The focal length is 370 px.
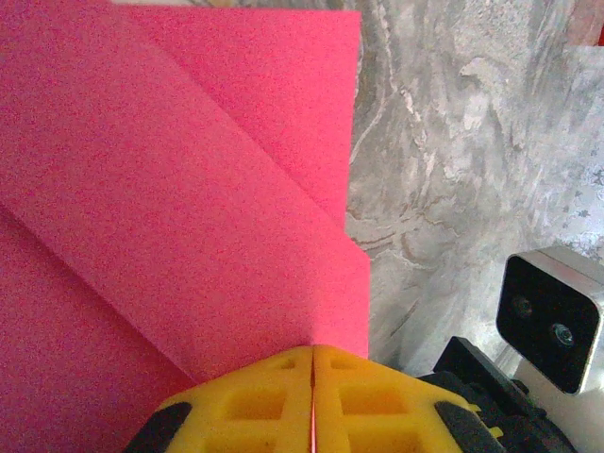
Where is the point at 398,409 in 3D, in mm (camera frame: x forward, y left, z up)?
(69, -17, -34)

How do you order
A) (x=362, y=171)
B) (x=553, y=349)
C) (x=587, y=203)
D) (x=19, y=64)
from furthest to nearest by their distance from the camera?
(x=587, y=203) → (x=553, y=349) → (x=362, y=171) → (x=19, y=64)

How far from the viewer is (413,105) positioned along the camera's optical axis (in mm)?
111

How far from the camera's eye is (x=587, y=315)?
120 millimetres

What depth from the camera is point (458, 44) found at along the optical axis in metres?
0.119

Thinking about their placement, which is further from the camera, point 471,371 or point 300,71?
point 471,371

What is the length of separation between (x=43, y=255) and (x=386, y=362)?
0.149 meters

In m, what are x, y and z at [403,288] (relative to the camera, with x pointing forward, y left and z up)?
(0.153, -0.040, -0.025)

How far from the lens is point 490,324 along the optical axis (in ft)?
1.122

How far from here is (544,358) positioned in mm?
141

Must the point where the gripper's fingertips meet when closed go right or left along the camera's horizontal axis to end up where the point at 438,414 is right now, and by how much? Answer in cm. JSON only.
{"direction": "right", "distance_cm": 2.0}

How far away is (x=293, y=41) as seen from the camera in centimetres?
6.2

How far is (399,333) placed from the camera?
16.9 cm

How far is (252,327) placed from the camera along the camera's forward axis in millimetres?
76

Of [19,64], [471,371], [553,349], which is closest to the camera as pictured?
[19,64]

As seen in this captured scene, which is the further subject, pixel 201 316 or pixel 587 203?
pixel 587 203

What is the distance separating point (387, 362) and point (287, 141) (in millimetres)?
134

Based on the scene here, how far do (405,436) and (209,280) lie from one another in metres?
0.041

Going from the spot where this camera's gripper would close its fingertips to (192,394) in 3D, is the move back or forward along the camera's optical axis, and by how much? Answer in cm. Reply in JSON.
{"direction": "back", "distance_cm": 2.5}

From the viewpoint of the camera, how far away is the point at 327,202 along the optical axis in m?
0.082

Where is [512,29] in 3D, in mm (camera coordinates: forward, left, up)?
(149, -84, 80)

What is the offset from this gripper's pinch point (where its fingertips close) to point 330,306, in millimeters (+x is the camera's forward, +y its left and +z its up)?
(0, -5, 15)

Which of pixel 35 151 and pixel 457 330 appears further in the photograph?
pixel 457 330

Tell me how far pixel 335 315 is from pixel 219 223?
0.046 meters

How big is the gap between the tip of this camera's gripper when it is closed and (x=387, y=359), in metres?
0.087

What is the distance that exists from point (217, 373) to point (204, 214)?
0.033 m
